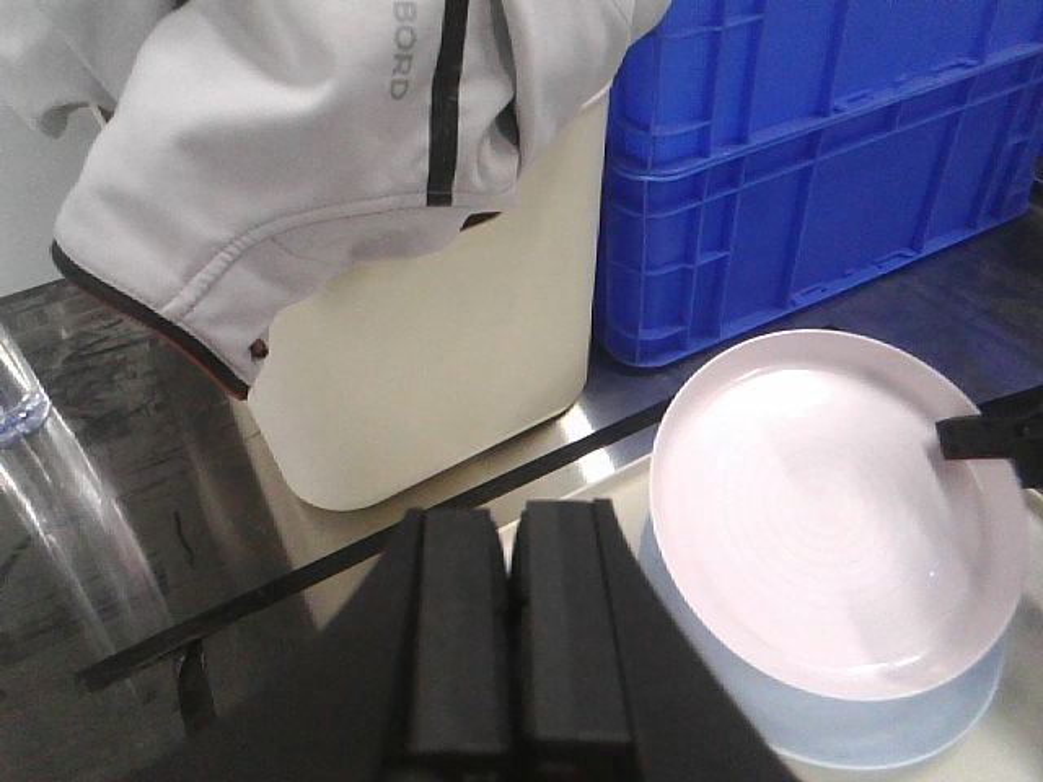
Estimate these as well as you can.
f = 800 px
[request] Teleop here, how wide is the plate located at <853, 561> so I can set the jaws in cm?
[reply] I'd put it at 16.8 centimeters.
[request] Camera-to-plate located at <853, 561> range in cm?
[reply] 39.5 centimeters or so.
